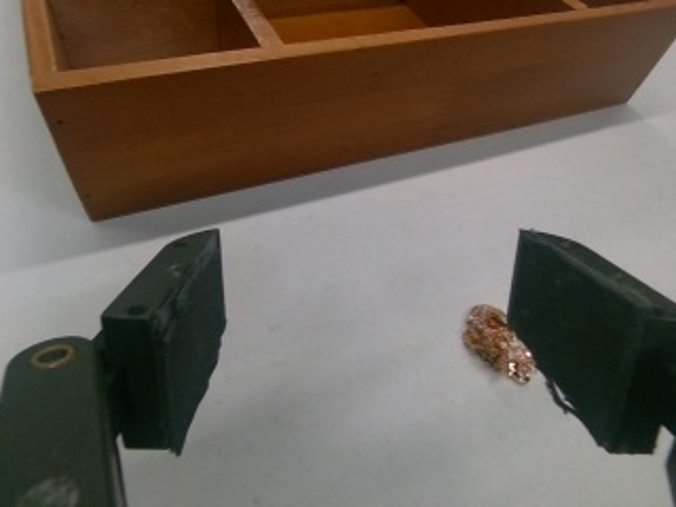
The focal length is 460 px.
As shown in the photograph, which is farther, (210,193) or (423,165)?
(423,165)

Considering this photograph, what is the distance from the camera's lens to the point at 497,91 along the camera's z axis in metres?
0.19

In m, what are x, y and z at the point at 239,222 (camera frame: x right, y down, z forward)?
(-0.034, -0.011, 0.159)

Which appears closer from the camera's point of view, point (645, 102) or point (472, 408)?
point (472, 408)

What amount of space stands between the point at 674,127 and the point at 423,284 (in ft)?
0.57

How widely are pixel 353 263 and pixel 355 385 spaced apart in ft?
0.14

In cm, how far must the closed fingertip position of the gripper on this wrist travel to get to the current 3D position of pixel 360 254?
4.5

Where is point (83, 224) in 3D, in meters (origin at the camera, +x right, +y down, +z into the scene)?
(-0.085, -0.010, 0.150)

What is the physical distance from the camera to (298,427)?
0.12 metres

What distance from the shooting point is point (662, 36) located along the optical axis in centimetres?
20.6

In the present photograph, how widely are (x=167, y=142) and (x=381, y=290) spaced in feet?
0.27

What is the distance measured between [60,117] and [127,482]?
95 millimetres

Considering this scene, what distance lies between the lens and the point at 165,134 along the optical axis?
0.14m

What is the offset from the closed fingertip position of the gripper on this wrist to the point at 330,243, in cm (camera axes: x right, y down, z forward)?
(-0.8, -0.5, 4.7)

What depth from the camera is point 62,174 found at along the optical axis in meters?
0.16

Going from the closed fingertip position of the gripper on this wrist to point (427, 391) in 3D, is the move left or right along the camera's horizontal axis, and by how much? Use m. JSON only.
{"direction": "right", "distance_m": 0.019}

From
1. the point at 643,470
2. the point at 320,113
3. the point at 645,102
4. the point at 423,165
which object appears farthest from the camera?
the point at 645,102

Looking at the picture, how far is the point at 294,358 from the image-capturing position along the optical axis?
0.429 feet

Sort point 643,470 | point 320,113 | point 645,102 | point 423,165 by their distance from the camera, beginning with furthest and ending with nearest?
point 645,102 > point 423,165 > point 320,113 > point 643,470

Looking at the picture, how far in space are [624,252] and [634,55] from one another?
0.10m

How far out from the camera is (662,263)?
0.17m

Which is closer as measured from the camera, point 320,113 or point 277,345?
point 277,345

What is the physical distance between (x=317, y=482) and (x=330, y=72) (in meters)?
0.12

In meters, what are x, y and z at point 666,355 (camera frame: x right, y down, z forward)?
(0.047, 0.015, 0.067)

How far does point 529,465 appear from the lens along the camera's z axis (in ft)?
0.40

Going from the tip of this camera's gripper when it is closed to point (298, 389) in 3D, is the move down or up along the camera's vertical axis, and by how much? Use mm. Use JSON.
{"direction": "down", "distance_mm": 35}

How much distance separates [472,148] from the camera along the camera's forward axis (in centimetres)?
20.1
